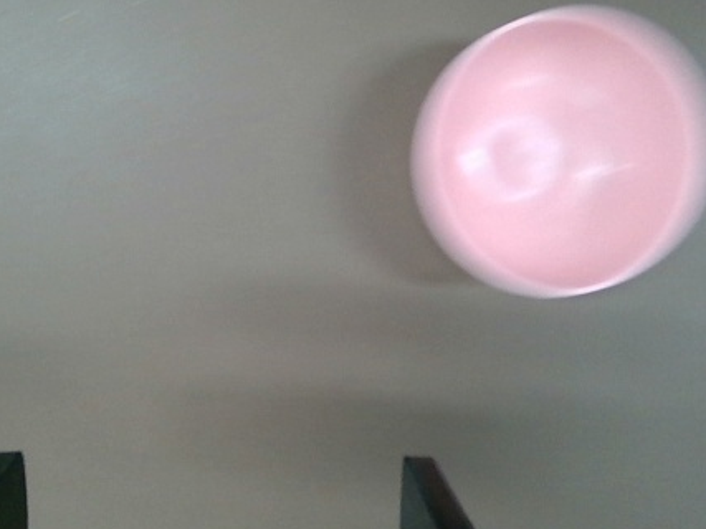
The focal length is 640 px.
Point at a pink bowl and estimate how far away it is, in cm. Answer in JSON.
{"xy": [564, 147], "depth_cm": 34.8}
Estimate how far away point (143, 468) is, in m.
0.38
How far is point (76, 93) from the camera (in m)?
0.36
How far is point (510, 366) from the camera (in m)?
0.37
